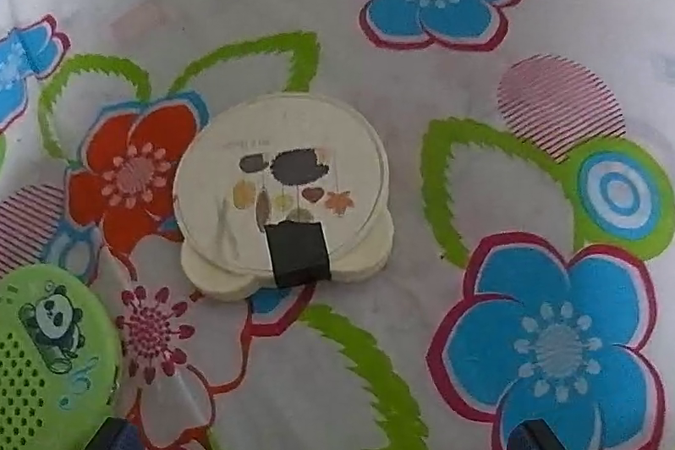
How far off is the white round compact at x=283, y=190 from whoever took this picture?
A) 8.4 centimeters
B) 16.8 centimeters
B) 16.8 centimeters
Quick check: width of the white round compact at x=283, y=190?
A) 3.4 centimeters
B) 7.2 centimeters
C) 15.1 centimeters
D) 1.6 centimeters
B) 7.2 centimeters
